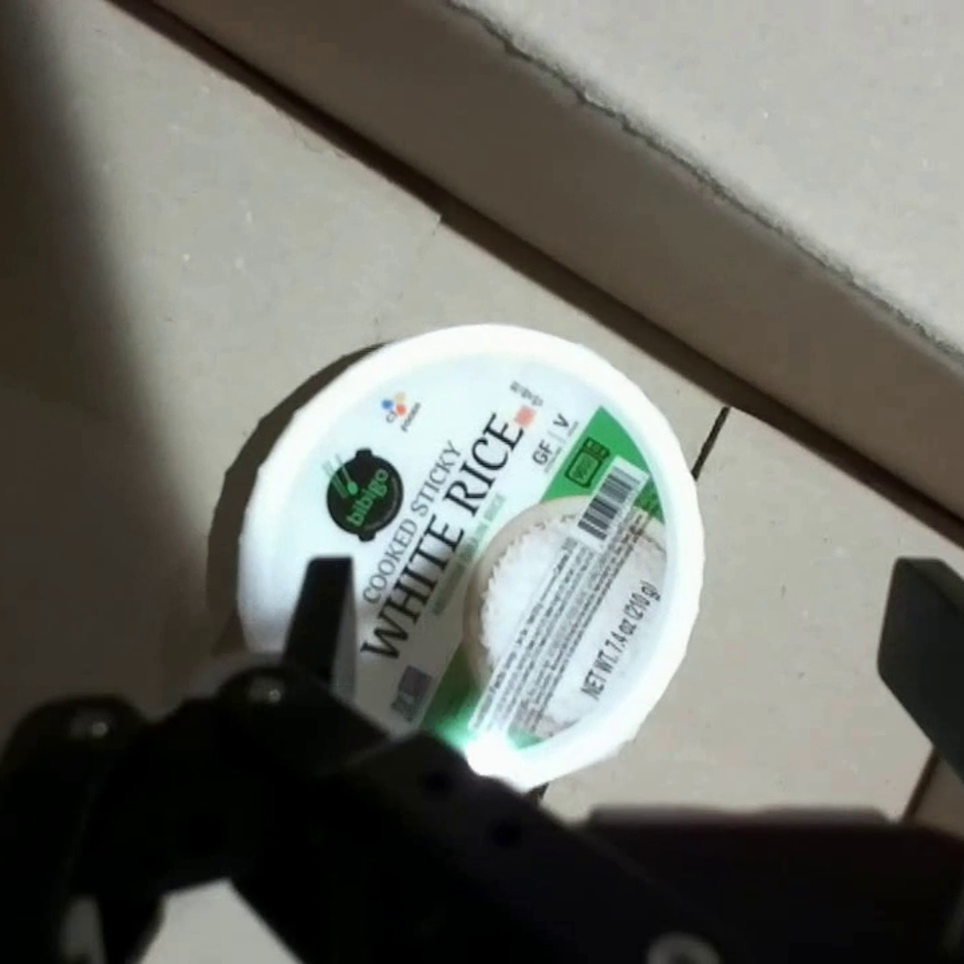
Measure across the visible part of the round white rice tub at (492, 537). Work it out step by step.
True size ≈ 14.3 cm
Edges: (265, 418), (686, 645)
Size in the image = √((686 − 265)² + (645 − 418)²) = 478 px
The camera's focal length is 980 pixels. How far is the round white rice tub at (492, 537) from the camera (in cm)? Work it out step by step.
Depth = focal length × true size / size in the image = 980 × 14.3 / 478 = 29.3 cm
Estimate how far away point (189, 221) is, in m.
0.279
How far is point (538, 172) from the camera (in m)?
0.264
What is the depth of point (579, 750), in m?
0.293
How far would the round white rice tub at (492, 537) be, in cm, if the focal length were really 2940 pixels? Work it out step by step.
Depth = focal length × true size / size in the image = 2940 × 14.3 / 478 = 88.0 cm
